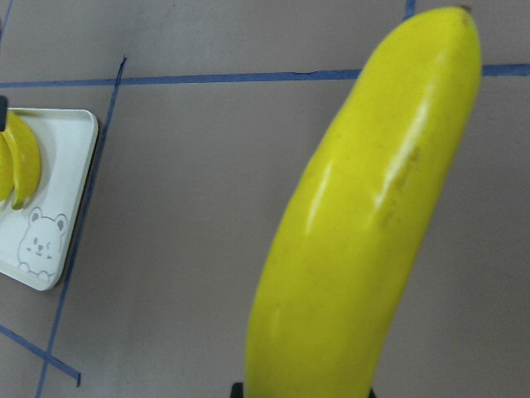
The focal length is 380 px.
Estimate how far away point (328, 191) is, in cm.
11.0
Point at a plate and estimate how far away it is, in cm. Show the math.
Position in the image: (36, 232)
Edges: (36, 288), (55, 109)
Span in pixels = √((55 − 36)² + (288 − 109)²) = 180 px
Physical span ≈ 28.0 cm
Depth = focal length × physical span / span in pixels = 380 × 28.0 / 180 = 59.1 cm
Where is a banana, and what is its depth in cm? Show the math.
Position in the image: (346, 242)
Edges: (299, 182), (426, 228)
Span in pixels = √((426 − 299)² + (228 − 182)²) = 135 px
Physical span ≈ 4.0 cm
Depth = focal length × physical span / span in pixels = 380 × 4.0 / 135 = 11.3 cm
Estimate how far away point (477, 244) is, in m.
0.303
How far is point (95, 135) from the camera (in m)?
0.552
